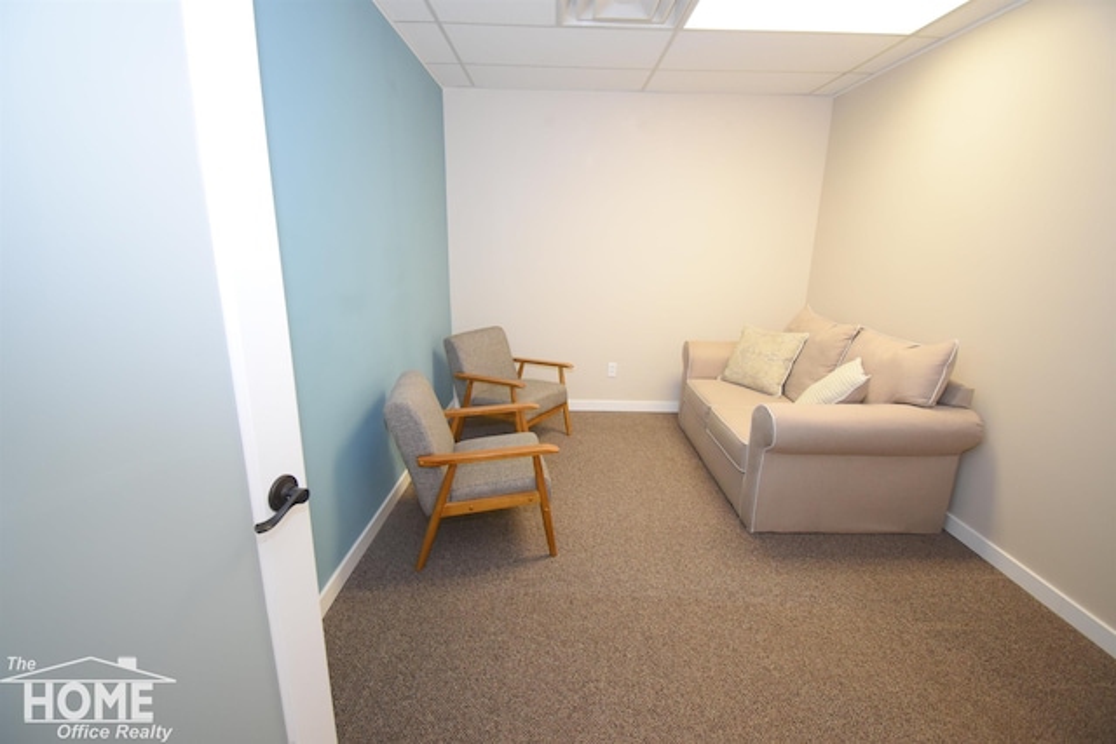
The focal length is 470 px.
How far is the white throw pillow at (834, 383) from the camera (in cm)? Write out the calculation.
Edges: (795, 403), (864, 369)
Actual size ~ 39.7 cm
Size in the image = sqrt((864 - 795)**2 + (403 - 369)**2) = 77 px
Depth = focal length * actual size / size in the image = 470 * 39.7 / 77 = 242.3 cm
